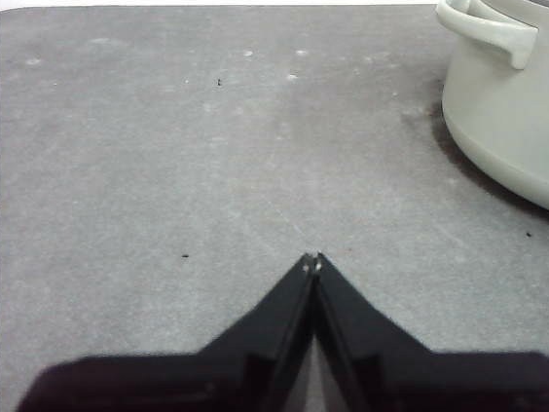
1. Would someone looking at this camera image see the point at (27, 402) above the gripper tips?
No.
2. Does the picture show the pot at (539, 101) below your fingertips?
No.
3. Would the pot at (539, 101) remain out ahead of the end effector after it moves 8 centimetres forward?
Yes.
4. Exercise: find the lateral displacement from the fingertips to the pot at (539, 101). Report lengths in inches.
Right 5.3 inches.
